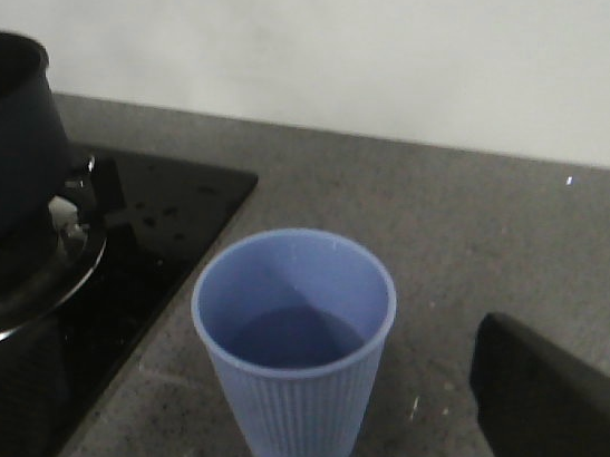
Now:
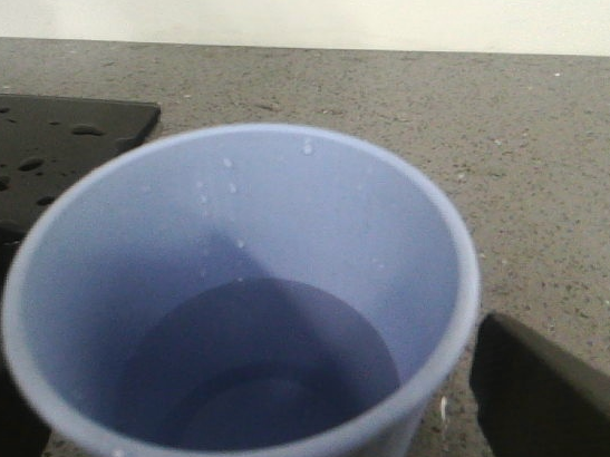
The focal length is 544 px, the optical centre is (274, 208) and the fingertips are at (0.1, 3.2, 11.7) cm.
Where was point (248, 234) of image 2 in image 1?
[299, 283]
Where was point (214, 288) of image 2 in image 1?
[281, 307]
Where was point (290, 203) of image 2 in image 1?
[323, 273]
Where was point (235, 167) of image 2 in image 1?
[295, 255]
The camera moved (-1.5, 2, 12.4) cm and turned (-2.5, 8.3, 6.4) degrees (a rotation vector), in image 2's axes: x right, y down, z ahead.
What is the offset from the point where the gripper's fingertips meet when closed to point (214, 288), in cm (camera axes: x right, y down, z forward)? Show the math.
Same point in image 1: (281, 307)
Lens distortion: small
Corrected for the turn = (281, 307) rotated by (2.5, -8.3, -6.4) degrees = (212, 286)
Parallax in x = 212 − 214 = -2 px, too small to triangulate
Estimated depth ≈ 14.8 cm
Right of the camera = (x − centre x) × depth / focal length = (214 − 274) × 14.8 / 544 = -1.6 cm
Down from the camera = (y − centre y) × depth / focal length = (288 − 208) × 14.8 / 544 = 2.2 cm
Offset = (right, down, depth) − fingertips = (-1.6, 2.2, 14.8) − (0.1, 3.2, 11.7) = (-1.7, -1.0, 3.1) cm
Between the fingers? no
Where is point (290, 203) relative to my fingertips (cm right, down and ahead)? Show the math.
Same point in image 1: (323, 273)
Lens distortion: small
Corrected for the turn = (323, 273) rotated by (2.5, -8.3, -6.4) degrees = (250, 247)
Parallax in y = 247 − 203 = 44 px
Pixels from centre = 247 − 208 = 39 px
Depth = (focal length × move down − pixels from centre × move ahead) / parallax = (544 × 2 − 39 × 12.4) / 44 = (1088 − 483.6) / 44 = 604.4 / 44 = 13.7 cm
Right of the camera = (x − centre x) × depth / focal length = (290 − 274) × 13.7 / 544 = 0.4 cm
Down from the camera = (y − centre y) × depth / focal length = (203 − 208) × 13.7 / 544 = -0.1 cm
Offset = (right, down, depth) − fingertips = (0.4, -0.1, 13.7) − (0.1, 3.2, 11.7) = (0.3, -3.3, 2.0) cm
Between the fingers? no
